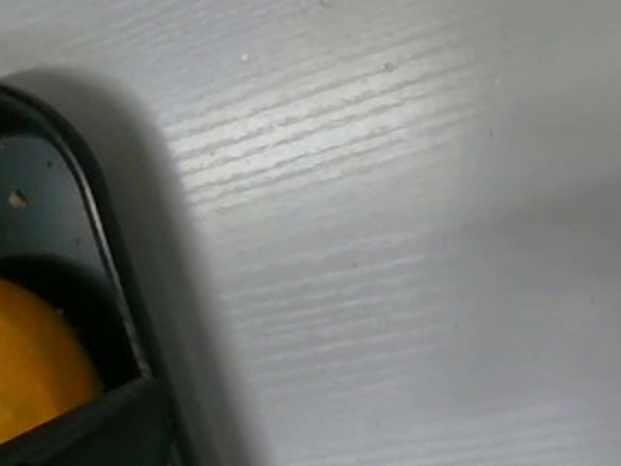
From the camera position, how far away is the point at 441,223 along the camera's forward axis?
243 mm

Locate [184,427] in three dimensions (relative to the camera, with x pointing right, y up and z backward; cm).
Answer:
(-3.9, -6.1, -27.3)

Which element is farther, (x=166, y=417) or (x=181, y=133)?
(x=181, y=133)

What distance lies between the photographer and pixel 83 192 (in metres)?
0.252

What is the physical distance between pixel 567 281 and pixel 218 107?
0.112 m

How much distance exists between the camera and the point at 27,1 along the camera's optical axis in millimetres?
270

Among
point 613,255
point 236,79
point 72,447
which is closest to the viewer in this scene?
point 72,447

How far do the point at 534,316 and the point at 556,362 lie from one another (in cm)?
1.5

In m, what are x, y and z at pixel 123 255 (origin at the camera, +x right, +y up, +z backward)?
(-0.053, -0.007, -0.257)

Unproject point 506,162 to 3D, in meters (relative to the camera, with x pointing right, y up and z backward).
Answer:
(0.054, 0.020, -0.233)

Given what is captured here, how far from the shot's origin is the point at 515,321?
24.1 cm

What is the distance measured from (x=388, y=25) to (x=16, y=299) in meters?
0.135

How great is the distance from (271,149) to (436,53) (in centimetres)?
5.6

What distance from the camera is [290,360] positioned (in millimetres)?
267

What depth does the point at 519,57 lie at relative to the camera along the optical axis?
0.227m

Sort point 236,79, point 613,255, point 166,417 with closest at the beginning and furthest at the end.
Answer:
point 166,417 < point 613,255 < point 236,79

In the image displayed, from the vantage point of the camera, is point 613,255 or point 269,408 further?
point 269,408

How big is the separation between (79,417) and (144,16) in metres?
0.158

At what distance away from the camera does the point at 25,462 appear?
0.109 metres

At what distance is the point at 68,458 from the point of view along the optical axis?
0.117m

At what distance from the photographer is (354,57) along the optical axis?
24.2 centimetres

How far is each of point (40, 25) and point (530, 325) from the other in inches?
6.66

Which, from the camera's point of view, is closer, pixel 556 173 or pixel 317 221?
pixel 556 173
